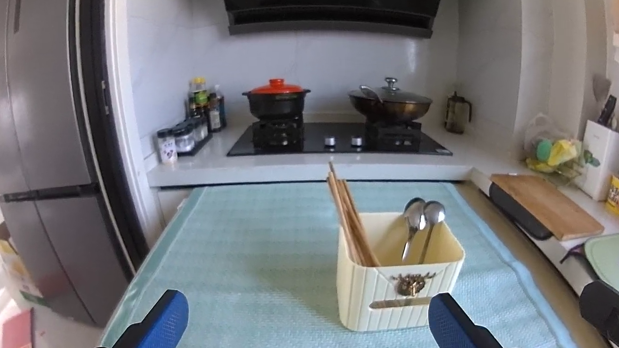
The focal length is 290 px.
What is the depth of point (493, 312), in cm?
39.1
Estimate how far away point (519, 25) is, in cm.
64.4
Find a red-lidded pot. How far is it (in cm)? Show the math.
Location: (279, 100)
Edge pixels: (248, 100), (304, 96)
Size in pixels = √((304 − 248)² + (100 − 96)²) = 56 px
Physical size ≈ 19.9 cm
Distance from the camera = focal length × physical size / size in pixels = 290 × 19.9 / 56 = 103.1 cm
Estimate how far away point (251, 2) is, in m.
0.906
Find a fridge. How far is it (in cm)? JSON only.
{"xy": [84, 217], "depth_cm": 80.8}
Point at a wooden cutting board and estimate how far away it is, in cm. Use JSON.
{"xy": [551, 207], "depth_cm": 52.4}
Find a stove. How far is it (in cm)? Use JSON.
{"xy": [291, 135], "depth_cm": 100.2}
